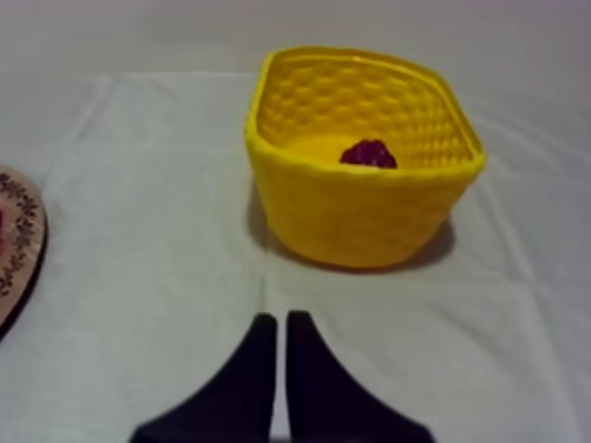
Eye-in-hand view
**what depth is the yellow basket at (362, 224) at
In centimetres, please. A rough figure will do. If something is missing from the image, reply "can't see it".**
Somewhere near 32 cm.

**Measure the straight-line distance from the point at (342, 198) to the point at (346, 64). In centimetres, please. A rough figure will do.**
roughly 21 cm

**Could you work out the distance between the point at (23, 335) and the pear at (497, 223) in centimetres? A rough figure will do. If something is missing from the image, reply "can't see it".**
can't see it

